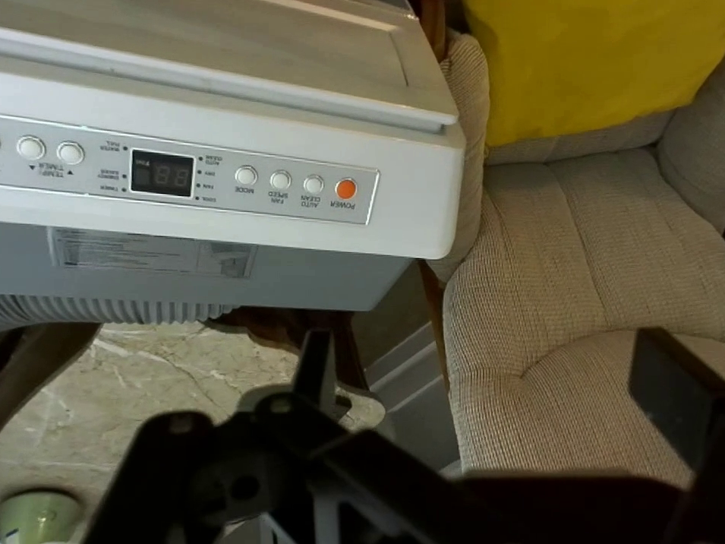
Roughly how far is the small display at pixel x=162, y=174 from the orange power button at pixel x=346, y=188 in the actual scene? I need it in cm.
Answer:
13.6cm
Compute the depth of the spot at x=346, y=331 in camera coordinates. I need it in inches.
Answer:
49.5in
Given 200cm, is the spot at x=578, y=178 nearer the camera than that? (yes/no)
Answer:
yes
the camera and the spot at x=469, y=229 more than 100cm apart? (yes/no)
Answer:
no
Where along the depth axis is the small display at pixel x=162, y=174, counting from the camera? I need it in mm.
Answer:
401mm
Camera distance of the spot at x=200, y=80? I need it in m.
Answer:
0.393m
